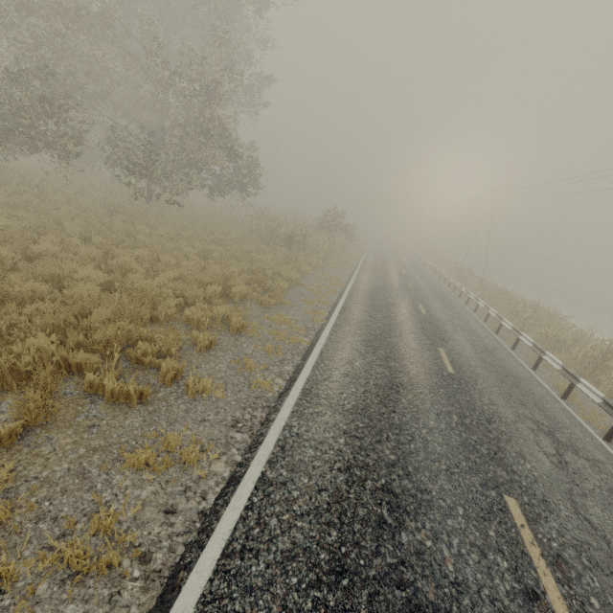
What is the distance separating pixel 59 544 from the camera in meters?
2.82

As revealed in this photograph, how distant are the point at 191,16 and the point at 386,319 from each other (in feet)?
67.8

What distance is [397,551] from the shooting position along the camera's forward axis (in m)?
3.39

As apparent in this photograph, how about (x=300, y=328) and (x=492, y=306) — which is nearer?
(x=300, y=328)

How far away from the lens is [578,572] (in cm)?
377

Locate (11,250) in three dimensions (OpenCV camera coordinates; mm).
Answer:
(-7395, -1407, 7695)

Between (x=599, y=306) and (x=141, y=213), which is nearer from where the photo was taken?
(x=141, y=213)

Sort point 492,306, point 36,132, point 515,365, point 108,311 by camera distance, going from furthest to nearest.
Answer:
point 492,306
point 36,132
point 515,365
point 108,311

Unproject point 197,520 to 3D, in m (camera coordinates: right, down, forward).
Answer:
(-1.17, 2.31, 3.30)

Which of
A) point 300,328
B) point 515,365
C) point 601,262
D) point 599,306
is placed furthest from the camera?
point 601,262

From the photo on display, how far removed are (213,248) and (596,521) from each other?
14.3m

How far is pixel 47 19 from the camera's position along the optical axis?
12539 millimetres

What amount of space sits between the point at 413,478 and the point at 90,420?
15.0 feet

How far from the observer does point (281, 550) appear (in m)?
3.12

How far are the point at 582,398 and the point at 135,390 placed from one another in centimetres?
1342

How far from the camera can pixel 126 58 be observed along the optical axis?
64.6 feet

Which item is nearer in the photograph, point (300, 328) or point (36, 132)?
point (300, 328)

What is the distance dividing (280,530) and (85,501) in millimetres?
2061

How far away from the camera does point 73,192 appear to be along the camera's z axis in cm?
1669

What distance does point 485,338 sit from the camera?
13.2 meters

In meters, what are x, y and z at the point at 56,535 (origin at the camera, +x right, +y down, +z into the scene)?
(-2.34, 2.15, 2.87)
